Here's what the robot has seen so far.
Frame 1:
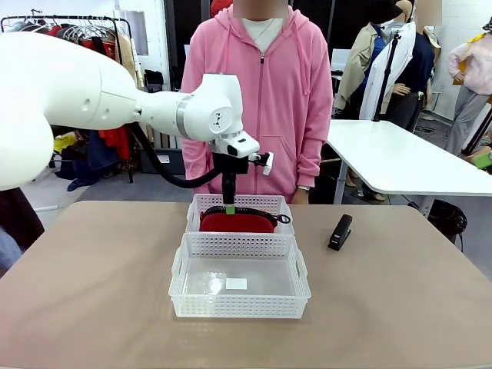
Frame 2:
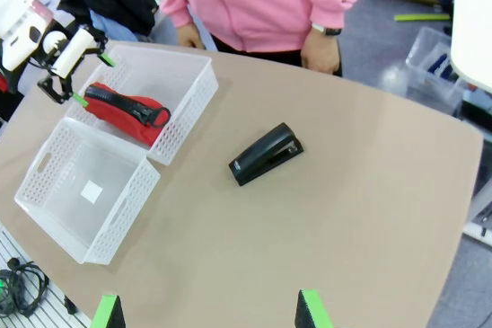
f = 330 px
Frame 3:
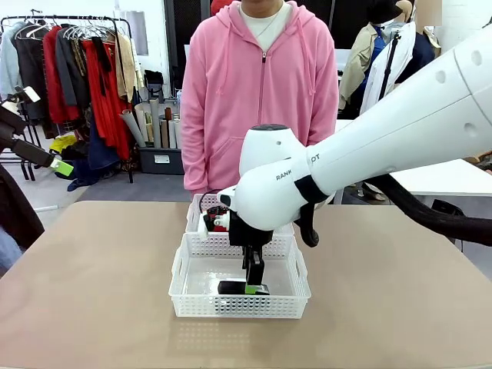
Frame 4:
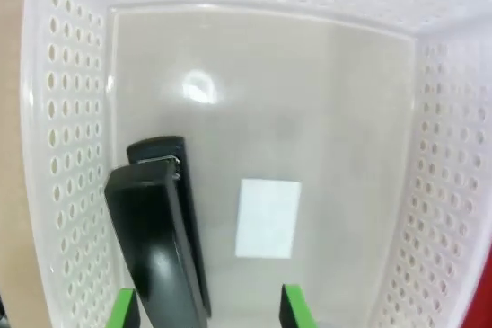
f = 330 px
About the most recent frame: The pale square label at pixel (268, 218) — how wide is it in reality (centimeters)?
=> The estimated width of the pale square label at pixel (268, 218) is 4cm.
